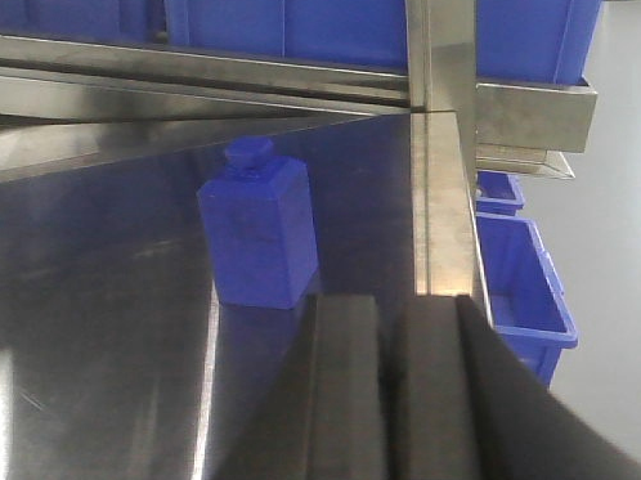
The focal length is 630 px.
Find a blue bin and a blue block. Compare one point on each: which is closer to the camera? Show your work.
Blue bin: pixel (532, 315), depth ≈ 110.4 cm
Blue block: pixel (256, 209), depth ≈ 31.8 cm
Depths: 31.8 < 110.4
Closer to the camera: blue block
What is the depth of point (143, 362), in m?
0.303
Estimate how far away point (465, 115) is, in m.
0.599
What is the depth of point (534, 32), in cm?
64.2
